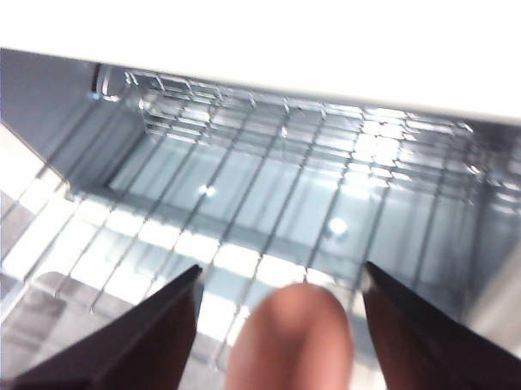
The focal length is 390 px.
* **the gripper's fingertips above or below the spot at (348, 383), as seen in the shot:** Above
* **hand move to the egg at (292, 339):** Right by 2 mm / down by 16 mm / back by 10 mm
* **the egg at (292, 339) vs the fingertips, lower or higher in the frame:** Lower
